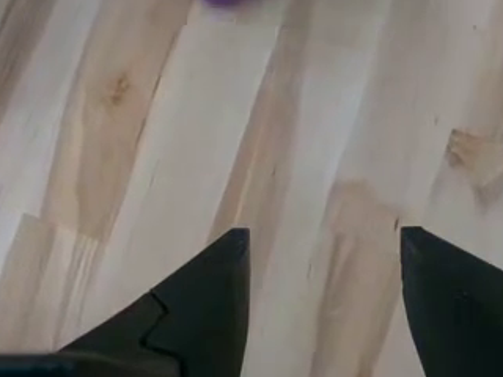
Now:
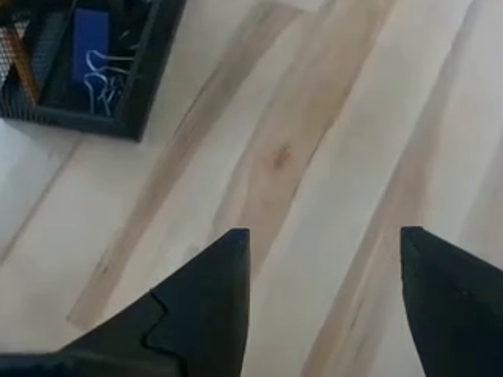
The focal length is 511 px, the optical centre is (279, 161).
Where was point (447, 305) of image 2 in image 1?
on the gripper
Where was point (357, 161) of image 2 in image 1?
[213, 82]
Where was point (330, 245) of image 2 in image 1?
[192, 191]
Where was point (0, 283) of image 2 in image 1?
out of view
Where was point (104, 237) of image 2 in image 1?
out of view
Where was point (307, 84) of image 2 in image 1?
out of view
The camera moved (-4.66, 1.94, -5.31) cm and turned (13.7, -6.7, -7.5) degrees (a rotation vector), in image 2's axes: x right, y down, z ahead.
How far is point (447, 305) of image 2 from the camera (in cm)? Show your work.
Match in image 1: it moves with the camera, so can't triangulate
Depth by eye: about 8.2 cm
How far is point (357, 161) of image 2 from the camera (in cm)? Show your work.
Match in image 1: (213, 82)
Lens distortion: small
Corrected for the turn = (213, 82) rotated by (-13.7, 6.7, 7.5) degrees = (276, 201)
Shift in x = 276 - 357 = -81 px
Pixels from centre = 276 - 279 = -3 px
Depth = (focal length * move right - pixels from centre * move ahead) / shift = (511 * (-4.66) - (-3) * (-5.31)) / (-81) = (-2381.26 - 15.93) / (-81) = -2397.19 / (-81) = 29.6 cm
